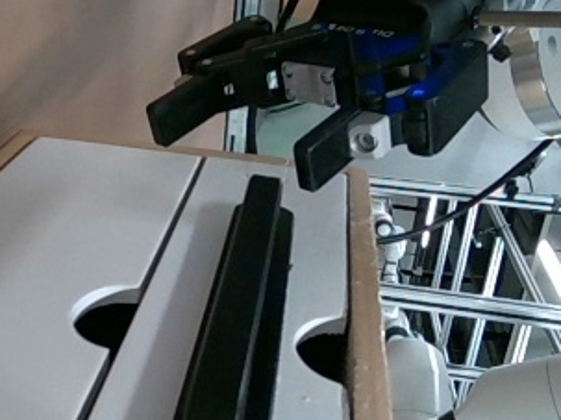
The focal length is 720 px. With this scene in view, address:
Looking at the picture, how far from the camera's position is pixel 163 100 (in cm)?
36.1

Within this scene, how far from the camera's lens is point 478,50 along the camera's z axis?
1.193ft

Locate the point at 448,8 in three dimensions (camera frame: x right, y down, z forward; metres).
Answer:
(0.078, -0.095, 0.343)

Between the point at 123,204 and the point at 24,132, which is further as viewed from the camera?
the point at 24,132

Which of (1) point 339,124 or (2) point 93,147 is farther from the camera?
(2) point 93,147

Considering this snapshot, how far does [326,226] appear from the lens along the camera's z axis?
34.5 centimetres

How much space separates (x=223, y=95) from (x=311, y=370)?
0.576 feet

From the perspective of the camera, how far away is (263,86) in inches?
14.71

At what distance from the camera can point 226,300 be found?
0.23 meters

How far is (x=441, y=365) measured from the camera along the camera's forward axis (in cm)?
92.3

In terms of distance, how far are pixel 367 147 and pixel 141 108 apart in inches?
17.74

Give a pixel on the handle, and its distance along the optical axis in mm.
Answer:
[226, 413], 185 mm

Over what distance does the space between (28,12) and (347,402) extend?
11.94 inches

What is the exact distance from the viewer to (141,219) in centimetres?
33.5

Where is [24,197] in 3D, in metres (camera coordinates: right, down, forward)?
(-0.128, -0.006, 0.348)

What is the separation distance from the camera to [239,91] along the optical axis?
1.234ft

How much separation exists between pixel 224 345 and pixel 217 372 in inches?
0.46

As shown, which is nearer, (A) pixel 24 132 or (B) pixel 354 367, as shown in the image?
(B) pixel 354 367
